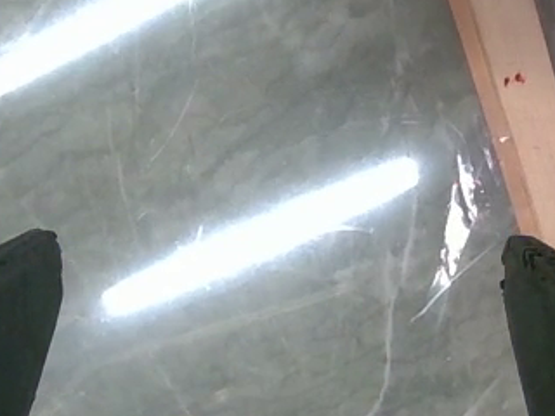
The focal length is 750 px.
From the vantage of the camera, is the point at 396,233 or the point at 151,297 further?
the point at 151,297

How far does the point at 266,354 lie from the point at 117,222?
67 millimetres

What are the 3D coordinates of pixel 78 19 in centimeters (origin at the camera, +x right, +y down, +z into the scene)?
(-5.9, -5.6, 22.3)

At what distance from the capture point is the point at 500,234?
229 mm

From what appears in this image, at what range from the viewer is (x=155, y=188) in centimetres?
24.1

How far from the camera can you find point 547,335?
0.120 meters

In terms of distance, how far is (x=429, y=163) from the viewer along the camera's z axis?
224 millimetres

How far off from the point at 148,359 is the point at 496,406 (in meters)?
0.120

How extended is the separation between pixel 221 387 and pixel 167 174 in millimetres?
80

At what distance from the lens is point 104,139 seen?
237mm

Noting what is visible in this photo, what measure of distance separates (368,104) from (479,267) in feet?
0.207

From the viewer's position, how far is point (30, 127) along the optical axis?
0.786 ft

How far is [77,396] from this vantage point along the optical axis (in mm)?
280

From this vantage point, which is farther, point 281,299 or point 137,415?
point 137,415

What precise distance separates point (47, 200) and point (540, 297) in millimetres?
173

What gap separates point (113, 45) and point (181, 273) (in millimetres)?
77

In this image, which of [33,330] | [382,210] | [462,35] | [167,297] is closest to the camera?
[33,330]

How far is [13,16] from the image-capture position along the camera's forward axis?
226mm

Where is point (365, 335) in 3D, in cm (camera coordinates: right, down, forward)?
(2.9, 4.2, 25.1)

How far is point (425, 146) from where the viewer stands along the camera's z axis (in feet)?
0.729

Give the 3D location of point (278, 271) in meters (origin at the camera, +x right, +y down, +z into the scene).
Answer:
(0.001, 0.020, 0.246)

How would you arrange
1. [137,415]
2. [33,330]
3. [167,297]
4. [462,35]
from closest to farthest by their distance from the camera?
[33,330] → [462,35] → [167,297] → [137,415]

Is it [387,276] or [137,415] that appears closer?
[387,276]
